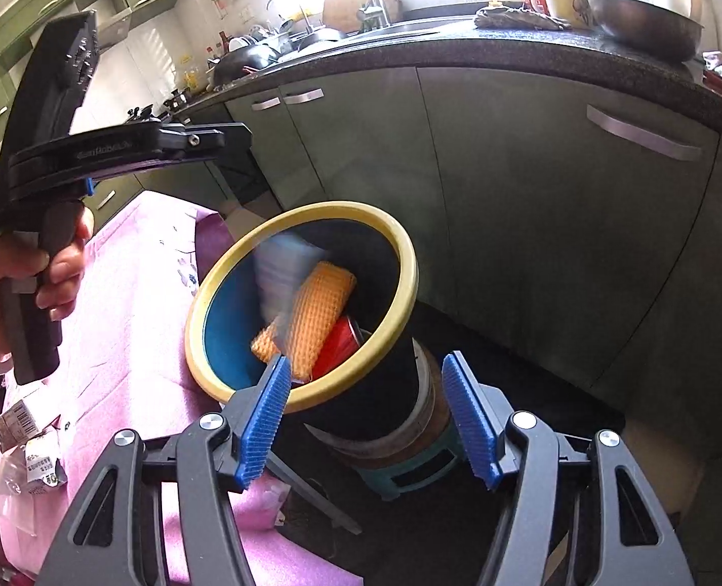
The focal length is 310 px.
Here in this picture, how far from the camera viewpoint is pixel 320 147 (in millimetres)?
685

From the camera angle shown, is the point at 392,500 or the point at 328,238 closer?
the point at 328,238

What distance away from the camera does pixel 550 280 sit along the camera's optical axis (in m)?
0.473

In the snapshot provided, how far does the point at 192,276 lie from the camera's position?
0.408 metres

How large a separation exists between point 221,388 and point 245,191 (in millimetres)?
1432

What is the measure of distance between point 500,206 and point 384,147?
0.798ft

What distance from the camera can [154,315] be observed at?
0.268 metres

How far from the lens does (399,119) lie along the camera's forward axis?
458 millimetres

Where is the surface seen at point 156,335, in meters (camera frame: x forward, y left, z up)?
(0.253, 0.198, -0.042)

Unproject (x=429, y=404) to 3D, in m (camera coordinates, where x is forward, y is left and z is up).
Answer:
(0.448, -0.105, -0.171)

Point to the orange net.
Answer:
[315,315]

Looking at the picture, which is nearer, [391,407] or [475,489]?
[391,407]

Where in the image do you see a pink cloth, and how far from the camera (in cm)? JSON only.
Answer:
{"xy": [128, 330], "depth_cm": 24.1}

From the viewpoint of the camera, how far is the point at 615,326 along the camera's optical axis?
403 millimetres

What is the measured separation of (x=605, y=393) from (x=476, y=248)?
486 mm

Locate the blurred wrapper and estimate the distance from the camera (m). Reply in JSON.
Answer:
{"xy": [280, 270], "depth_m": 0.372}

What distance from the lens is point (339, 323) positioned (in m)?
0.345

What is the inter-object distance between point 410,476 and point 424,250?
20.22 inches

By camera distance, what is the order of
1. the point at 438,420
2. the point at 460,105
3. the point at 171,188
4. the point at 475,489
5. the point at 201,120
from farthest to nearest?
the point at 171,188
the point at 201,120
the point at 475,489
the point at 438,420
the point at 460,105

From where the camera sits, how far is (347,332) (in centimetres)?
33.7
